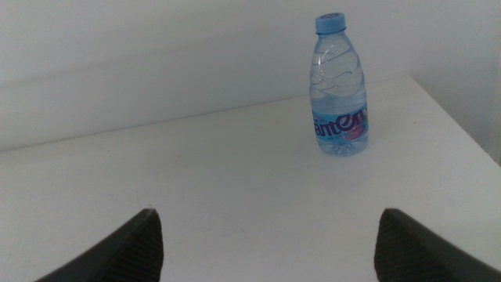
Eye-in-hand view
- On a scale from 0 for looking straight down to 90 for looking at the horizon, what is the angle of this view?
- 61 degrees
